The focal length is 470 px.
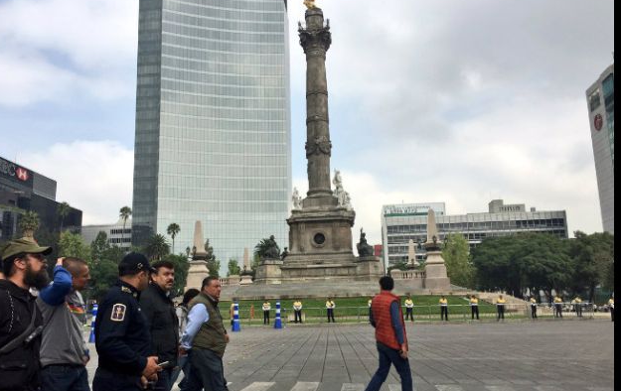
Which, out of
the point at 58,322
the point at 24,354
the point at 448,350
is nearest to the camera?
the point at 24,354

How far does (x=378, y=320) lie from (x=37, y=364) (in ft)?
15.1

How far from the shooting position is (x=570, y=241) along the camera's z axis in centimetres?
7043

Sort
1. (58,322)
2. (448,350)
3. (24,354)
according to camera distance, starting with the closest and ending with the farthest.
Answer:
(24,354)
(58,322)
(448,350)

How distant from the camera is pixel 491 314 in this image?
1259 inches

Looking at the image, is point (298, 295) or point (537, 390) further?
point (298, 295)

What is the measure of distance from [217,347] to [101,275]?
66.4 meters

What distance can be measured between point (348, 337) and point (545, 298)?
7407 centimetres

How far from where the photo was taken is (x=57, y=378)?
4.38m

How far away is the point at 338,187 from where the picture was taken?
153ft

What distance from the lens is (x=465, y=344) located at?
15188mm

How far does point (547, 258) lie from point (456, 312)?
4138cm

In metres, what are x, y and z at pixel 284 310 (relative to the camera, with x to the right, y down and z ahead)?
(-1.82, 8.04, 32.53)

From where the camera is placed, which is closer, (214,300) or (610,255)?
(214,300)

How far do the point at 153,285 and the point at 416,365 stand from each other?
776cm

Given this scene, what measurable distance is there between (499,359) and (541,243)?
67.2 meters

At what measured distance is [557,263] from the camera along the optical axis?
66260mm

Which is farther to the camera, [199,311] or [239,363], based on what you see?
[239,363]

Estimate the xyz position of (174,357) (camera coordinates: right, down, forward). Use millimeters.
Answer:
(-1516, 1809, 5112)

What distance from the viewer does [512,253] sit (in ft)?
231

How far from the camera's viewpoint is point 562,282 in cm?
6614

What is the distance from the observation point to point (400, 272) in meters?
45.6

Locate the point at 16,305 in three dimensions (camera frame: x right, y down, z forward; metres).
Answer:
(-2.24, 0.84, 3.47)
